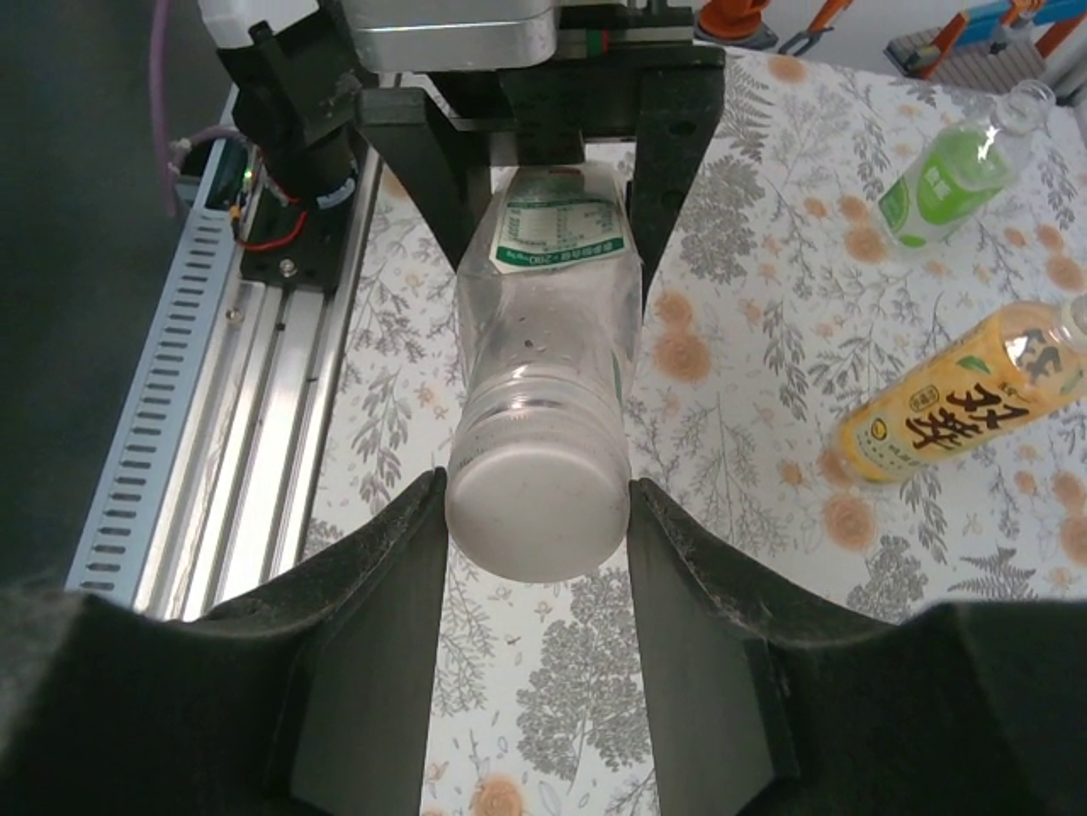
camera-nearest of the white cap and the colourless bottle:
white cap
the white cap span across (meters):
0.037
